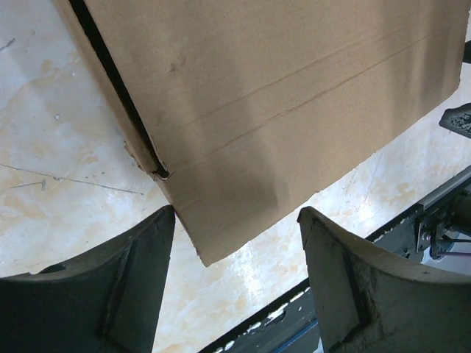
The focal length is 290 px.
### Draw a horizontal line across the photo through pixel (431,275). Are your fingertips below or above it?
In the photo, the fingertips are above pixel (431,275).

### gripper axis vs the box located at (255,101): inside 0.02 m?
no

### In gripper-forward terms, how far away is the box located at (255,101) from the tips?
1.2 in more.

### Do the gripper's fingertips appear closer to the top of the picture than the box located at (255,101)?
No.

